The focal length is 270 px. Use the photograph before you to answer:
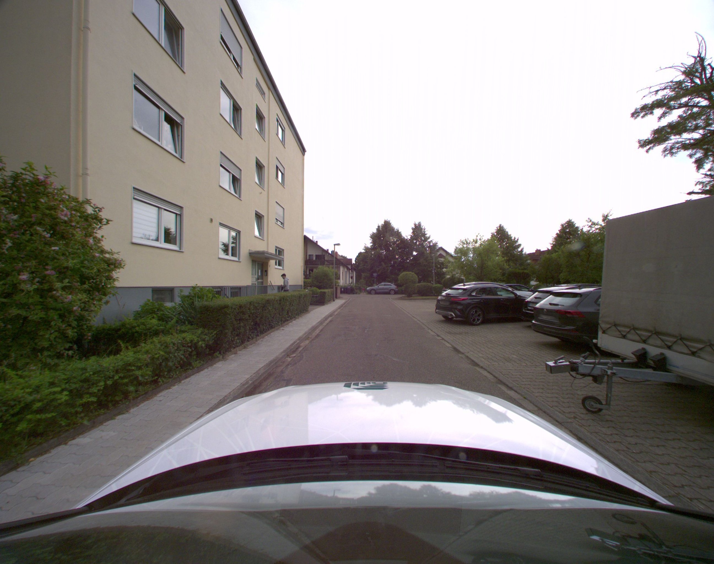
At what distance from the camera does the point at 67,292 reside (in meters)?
3.44

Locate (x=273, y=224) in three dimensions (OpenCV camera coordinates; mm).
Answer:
(-5382, -3372, 16151)

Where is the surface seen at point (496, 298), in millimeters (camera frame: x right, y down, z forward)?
(5059, 685, 10051)

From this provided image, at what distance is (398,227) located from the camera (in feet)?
136

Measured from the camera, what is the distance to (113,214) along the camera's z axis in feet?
19.7

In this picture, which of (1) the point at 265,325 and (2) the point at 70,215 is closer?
(2) the point at 70,215

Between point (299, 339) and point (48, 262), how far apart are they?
4649 millimetres

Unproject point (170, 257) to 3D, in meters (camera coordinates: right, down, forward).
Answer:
(-5.54, -0.67, 7.71)

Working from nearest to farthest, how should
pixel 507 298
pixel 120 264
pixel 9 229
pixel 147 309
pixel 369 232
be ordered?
1. pixel 9 229
2. pixel 120 264
3. pixel 147 309
4. pixel 507 298
5. pixel 369 232

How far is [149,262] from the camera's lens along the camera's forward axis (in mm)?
7051

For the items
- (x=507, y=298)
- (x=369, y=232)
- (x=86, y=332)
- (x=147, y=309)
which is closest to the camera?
(x=86, y=332)

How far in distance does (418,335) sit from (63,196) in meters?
7.69

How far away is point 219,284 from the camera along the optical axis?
10.3 m

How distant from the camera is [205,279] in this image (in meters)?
9.46

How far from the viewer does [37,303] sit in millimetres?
3275

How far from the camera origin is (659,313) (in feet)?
10.6

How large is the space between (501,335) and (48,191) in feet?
32.0

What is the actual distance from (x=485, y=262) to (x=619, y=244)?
71.3ft

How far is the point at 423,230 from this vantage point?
41.6 m

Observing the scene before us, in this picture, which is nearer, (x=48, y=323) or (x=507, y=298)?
(x=48, y=323)

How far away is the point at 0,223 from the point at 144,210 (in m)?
3.54

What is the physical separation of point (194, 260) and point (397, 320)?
7579 mm

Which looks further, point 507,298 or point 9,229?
point 507,298
